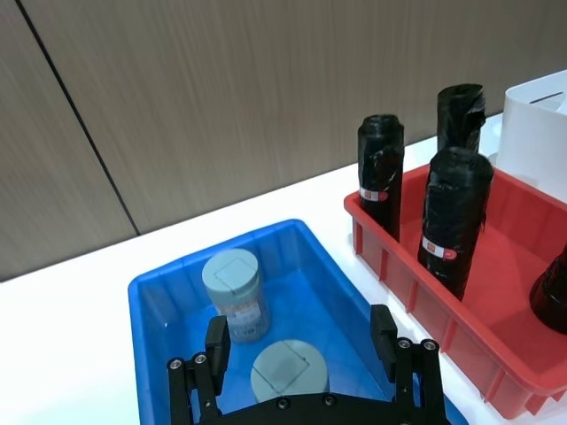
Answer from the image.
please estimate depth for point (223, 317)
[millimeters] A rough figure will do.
171mm.
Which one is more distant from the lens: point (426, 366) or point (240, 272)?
Point (240, 272).
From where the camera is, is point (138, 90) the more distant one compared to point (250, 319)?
Yes.
